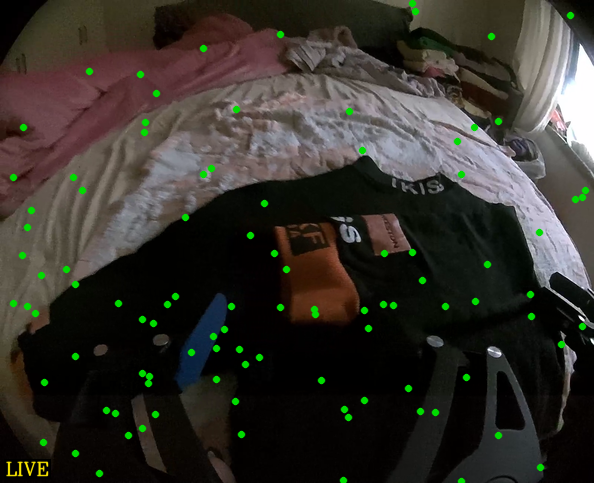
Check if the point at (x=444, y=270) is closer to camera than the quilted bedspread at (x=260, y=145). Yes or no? yes
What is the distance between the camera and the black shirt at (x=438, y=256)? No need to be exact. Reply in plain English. The camera sees the black shirt at (x=438, y=256) at a depth of 19 centimeters.
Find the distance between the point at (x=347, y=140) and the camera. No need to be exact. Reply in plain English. Measured from the camera, the point at (x=347, y=140) is 34 centimeters away.
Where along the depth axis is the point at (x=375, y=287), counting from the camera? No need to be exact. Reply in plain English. The distance between the lens and the point at (x=375, y=287) is 16 centimeters.
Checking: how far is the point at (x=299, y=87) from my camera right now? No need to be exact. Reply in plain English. The estimated depth of the point at (x=299, y=87) from the camera is 57 centimeters.
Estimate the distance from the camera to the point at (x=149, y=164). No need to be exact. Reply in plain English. Seen from the camera, the point at (x=149, y=164) lies at a depth of 27 centimeters.
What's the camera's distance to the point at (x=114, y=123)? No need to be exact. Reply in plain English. The z-distance from the camera to the point at (x=114, y=123) is 41 centimeters.
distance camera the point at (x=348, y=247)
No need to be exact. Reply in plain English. The distance between the camera and the point at (x=348, y=247) comes out to 18 centimeters.
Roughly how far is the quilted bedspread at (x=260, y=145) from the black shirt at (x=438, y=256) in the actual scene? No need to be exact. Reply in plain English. Straight-line distance, the quilted bedspread at (x=260, y=145) to the black shirt at (x=438, y=256): 27 centimeters.
